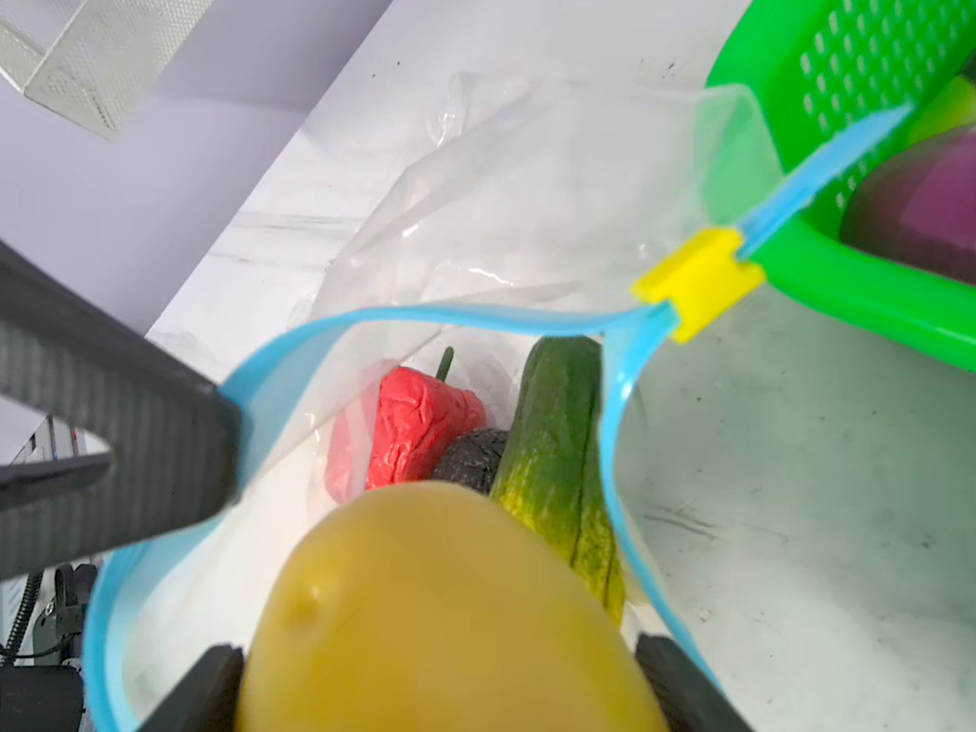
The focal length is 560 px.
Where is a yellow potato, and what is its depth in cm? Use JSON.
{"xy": [452, 727], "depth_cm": 6.4}
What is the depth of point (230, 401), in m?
0.078
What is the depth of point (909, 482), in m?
0.187
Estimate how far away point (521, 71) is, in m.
0.368
